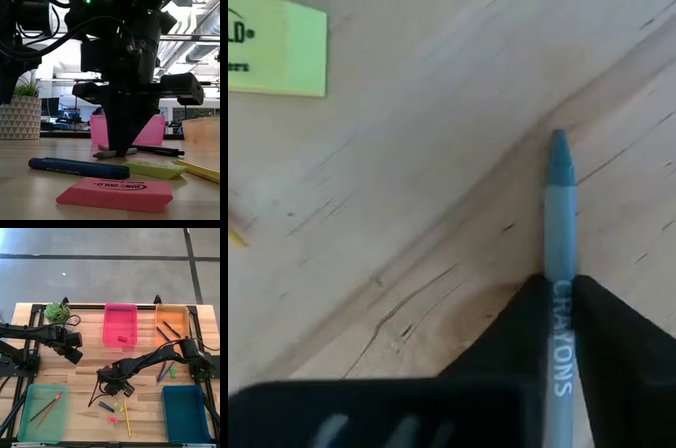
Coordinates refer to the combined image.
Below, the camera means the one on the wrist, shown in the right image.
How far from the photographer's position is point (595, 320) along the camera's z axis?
7.6 centimetres

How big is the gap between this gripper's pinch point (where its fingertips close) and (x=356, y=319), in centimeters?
5.4

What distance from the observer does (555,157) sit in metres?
0.093

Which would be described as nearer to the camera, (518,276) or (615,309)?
(615,309)

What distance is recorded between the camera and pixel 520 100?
3.72 inches

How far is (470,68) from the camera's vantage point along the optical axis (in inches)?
3.73

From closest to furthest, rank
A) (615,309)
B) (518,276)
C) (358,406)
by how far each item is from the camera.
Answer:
(358,406) < (615,309) < (518,276)

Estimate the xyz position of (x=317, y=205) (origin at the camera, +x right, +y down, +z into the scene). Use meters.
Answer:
(-0.031, -0.004, 0.102)

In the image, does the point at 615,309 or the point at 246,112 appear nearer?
the point at 615,309

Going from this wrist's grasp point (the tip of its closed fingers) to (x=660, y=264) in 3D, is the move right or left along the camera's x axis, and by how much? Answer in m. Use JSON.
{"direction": "right", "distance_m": 0.023}

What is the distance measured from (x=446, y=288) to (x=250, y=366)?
0.170 ft

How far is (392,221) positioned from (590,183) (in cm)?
4.9

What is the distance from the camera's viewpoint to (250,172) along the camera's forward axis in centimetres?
10.3

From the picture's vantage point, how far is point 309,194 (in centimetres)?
10.2

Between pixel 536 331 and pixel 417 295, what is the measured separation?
0.039 metres

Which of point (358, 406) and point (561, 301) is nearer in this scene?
point (358, 406)

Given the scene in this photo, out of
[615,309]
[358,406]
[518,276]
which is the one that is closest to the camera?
[358,406]

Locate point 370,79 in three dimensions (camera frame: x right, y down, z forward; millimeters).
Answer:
(-18, -33, 97)

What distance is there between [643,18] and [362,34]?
0.065m

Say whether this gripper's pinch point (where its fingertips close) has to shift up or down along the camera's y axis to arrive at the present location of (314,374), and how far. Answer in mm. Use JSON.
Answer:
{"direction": "down", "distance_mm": 19}

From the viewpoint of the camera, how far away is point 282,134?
101 millimetres

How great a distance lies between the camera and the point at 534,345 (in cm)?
6.7

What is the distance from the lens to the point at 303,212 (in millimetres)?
103

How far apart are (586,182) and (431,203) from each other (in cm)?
3.8

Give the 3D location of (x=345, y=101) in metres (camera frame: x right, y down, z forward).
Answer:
(-0.024, -0.028, 0.098)

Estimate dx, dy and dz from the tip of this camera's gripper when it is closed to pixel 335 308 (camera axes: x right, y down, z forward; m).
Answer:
(-0.058, 0.002, 0.000)
